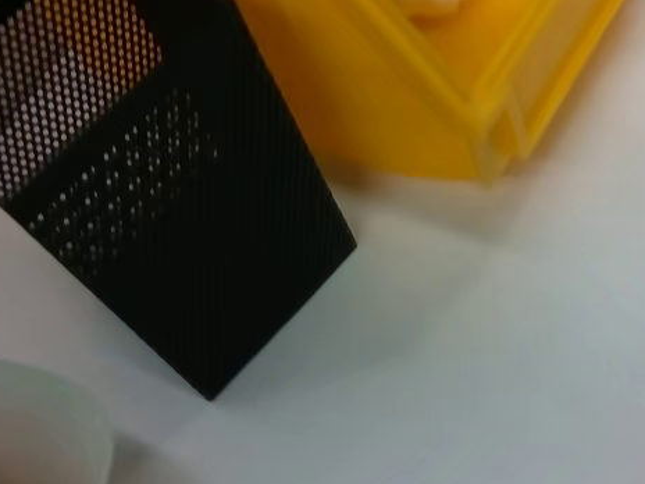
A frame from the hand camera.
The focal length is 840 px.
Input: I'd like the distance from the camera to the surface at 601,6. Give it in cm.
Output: Approx. 26.6 cm.
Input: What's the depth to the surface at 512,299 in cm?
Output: Approx. 25.7 cm.
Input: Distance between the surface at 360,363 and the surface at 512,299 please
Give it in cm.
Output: Approx. 5.0 cm.
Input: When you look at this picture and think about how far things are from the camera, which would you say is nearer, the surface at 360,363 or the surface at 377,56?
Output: The surface at 377,56.
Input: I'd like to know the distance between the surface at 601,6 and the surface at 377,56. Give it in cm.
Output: Approx. 8.7 cm.
